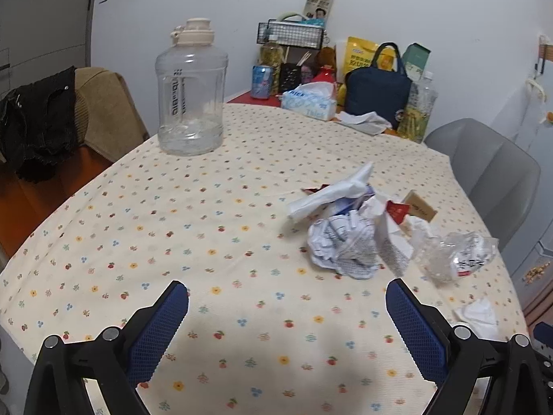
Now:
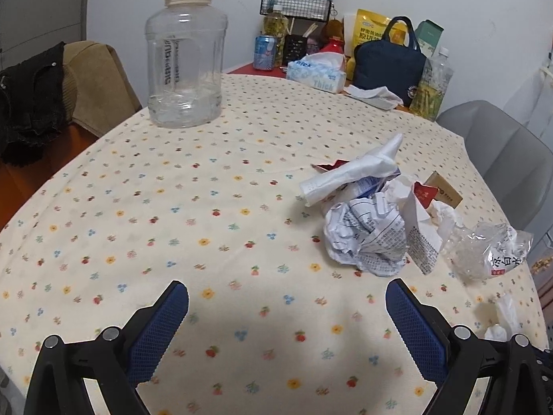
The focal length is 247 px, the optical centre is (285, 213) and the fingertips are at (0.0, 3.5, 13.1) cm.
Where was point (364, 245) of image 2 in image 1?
[341, 253]
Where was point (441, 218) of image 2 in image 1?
[414, 230]
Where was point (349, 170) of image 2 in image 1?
[326, 193]
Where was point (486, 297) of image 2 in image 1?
[459, 298]
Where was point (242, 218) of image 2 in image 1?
[243, 233]
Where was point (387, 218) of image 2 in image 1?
[356, 230]
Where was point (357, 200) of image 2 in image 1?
[335, 216]
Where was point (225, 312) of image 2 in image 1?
[230, 305]
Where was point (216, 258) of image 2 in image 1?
[222, 264]
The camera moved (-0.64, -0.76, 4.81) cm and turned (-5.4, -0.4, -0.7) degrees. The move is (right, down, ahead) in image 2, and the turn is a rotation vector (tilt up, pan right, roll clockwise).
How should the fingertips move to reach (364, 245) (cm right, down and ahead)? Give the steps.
Same point in image 1: (341, 253)
Lens distortion: too large to triangulate
Depth ≈ 17.5 cm
Right of the camera ≈ 5.9 cm
Down from the camera ≈ 2.4 cm
From the fingertips = (right, down, depth) − fingertips = (5.9, 2.4, 17.5) − (0.0, 3.5, 13.1) = (5.9, -1.1, 4.4) cm
If I closed now, would that point be between the fingertips? no
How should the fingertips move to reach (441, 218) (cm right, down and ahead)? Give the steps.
Same point in image 1: (414, 230)
Lens distortion: too large to triangulate
Depth ≈ 24.4 cm
Right of the camera ≈ 18.1 cm
Down from the camera ≈ 0.6 cm
From the fingertips = (right, down, depth) − fingertips = (18.1, 0.6, 24.4) − (0.0, 3.5, 13.1) = (18.1, -2.9, 11.3) cm
If I closed now, would that point be between the fingertips? no
